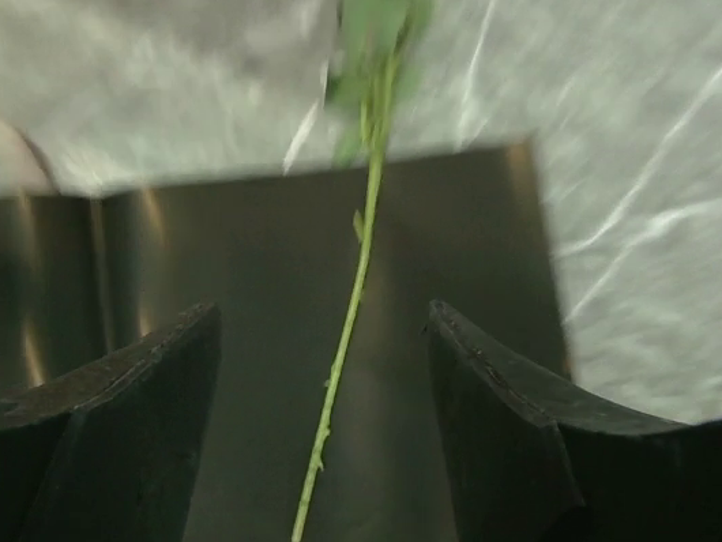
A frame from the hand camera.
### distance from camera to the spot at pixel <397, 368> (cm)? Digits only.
31.7

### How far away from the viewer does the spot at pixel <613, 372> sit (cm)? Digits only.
33.6

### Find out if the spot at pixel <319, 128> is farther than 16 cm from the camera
yes

